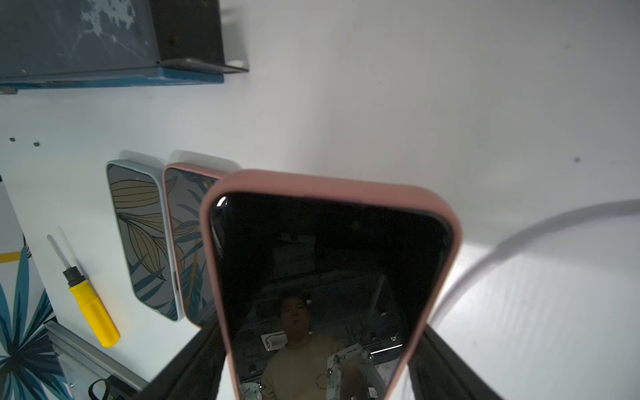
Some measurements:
> I'd like the distance from the camera to pixel column 531, row 246. [centimeters]
Close to 10.6cm.
> I'd like the distance from the camera to pixel column 542, row 44. [centimeters]
Close to 8.7cm.
> I'd like the distance from the camera to pixel column 321, row 72. [centimeters]
Close to 12.1cm.
> I'd like the distance from the camera to pixel column 175, row 200. [centimeters]
Close to 18.1cm.
> I'd like the distance from the camera to pixel column 144, row 263. [centimeters]
Close to 22.4cm.
